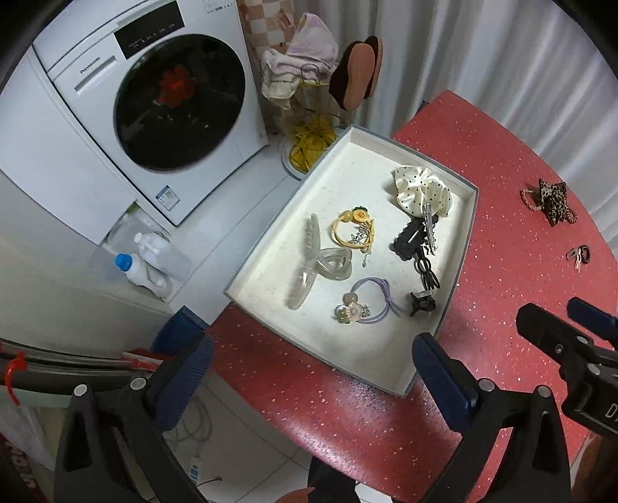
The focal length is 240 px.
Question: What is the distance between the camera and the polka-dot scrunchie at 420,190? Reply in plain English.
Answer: The camera sees the polka-dot scrunchie at 420,190 at a depth of 255 mm.

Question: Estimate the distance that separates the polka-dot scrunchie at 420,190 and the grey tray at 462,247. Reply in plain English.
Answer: The polka-dot scrunchie at 420,190 and the grey tray at 462,247 sit about 85 mm from each other.

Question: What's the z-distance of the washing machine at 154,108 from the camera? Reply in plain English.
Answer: From the lens, the washing machine at 154,108 is about 476 mm away.

